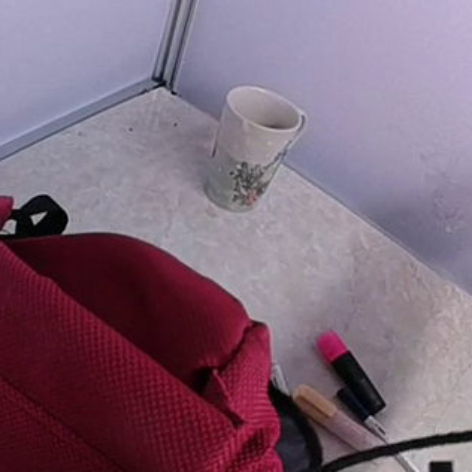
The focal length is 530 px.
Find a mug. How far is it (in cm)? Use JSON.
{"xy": [254, 148], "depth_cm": 59.2}
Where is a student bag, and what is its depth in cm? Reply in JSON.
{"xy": [38, 395], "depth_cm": 10.0}
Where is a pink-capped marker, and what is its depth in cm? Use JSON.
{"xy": [351, 369], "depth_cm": 52.8}
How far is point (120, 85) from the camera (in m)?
0.831
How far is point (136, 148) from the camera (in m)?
0.721
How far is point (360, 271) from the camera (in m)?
0.654
